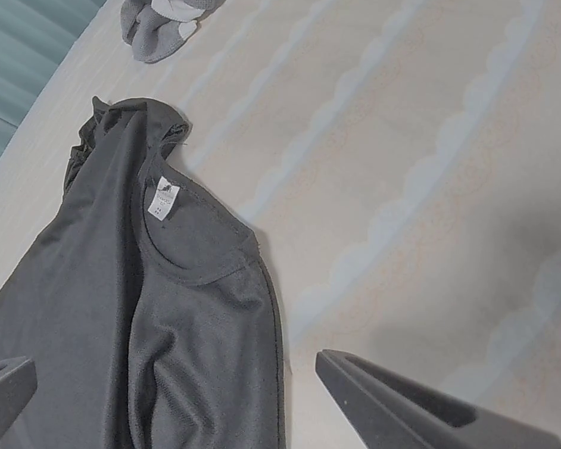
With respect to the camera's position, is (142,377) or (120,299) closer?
(142,377)

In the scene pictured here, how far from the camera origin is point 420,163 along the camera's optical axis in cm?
16.3

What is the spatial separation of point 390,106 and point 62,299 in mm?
341

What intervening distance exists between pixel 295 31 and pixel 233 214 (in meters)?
0.17

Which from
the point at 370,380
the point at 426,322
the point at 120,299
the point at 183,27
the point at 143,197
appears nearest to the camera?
the point at 370,380

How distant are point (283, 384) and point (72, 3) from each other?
64.86 inches

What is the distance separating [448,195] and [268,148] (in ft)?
0.38

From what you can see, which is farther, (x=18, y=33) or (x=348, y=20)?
(x=18, y=33)

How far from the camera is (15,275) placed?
355 millimetres

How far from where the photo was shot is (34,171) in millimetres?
508

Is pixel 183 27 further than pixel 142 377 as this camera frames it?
Yes

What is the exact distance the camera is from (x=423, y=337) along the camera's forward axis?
0.446 feet

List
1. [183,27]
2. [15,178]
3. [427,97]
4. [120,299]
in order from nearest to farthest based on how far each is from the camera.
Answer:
[427,97] < [120,299] < [183,27] < [15,178]

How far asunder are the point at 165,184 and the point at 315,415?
0.19 m

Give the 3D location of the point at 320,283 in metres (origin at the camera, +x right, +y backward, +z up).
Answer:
(0.021, -0.167, -0.031)

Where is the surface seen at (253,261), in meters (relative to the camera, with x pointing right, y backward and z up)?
(-0.015, -0.182, -0.021)

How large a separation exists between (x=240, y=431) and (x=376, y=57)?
0.24 m

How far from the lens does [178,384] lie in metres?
0.17

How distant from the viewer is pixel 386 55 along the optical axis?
0.19 metres

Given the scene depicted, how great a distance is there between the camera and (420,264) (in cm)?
14.8

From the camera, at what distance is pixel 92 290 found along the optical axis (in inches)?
9.81

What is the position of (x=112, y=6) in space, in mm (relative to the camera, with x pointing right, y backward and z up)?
(-482, -740, 708)

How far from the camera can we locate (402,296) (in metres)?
0.15
